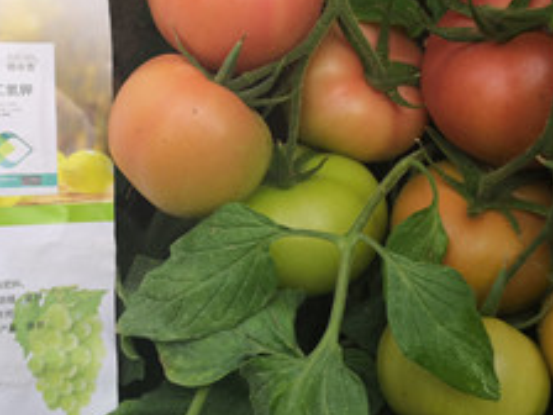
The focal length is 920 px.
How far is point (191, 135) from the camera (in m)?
0.371
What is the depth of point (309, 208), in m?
0.374
